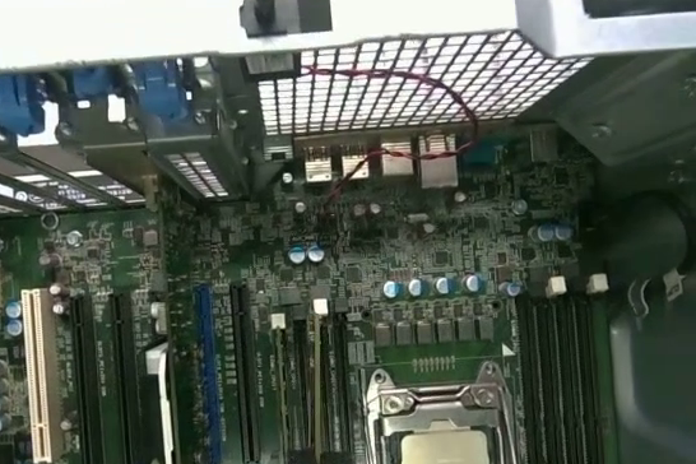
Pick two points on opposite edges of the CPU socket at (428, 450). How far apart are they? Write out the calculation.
Physical size ~ 7.4 cm
Edges: (369, 455), (515, 444)
Apparent size = sqrt((515 - 369)**2 + (455 - 444)**2) = 146 px
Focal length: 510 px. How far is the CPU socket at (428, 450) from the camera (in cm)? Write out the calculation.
Depth = focal length * physical size / apparent size = 510 * 7.4 / 146 = 25.8 cm
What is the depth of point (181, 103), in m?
0.141
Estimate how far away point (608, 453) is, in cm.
25.4
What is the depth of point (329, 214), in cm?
25.7
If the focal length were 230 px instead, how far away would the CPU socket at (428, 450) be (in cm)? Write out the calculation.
Depth = focal length * physical size / apparent size = 230 * 7.4 / 146 = 11.7 cm
